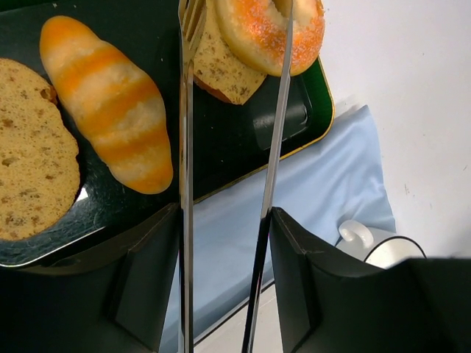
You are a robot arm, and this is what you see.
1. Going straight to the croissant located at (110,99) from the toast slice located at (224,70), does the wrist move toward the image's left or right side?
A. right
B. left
B.
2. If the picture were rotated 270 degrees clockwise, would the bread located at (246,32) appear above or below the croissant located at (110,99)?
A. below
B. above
B.
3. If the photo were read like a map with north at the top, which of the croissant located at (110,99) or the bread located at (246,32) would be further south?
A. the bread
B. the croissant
B.
